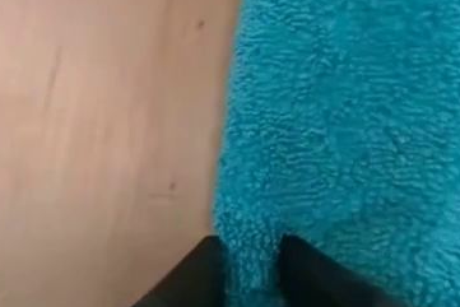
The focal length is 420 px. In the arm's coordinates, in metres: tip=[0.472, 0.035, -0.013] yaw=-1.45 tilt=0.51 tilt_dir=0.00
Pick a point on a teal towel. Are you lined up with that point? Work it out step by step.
Teal towel: pixel (419, 153)
Going straight down, the gripper lands at: (249, 265)
Offset right in the image ≈ 0.042 m
Offset up in the image ≈ 0.028 m
Image right, in the arm's axes = (cos(yaw), sin(yaw)) = (cos(-1.45), sin(-1.45)) = (0.121, -0.993)
Image up, in the arm's axes = (-sin(yaw), cos(yaw)) = (0.993, 0.121)
Move = offset right * image right + offset up * image up = 0.042 * (0.121, -0.993) + 0.028 * (0.993, 0.121) = (0.033, -0.038) m
Target = tip + move = (0.472, 0.035) + (0.033, -0.038) = (0.505, -0.003) m
Length of the move = sqrt(0.033^2 + (-0.038)^2) = 0.050 m
Lined up (within 0.02 m)? 0.050 >= 0.02, so no
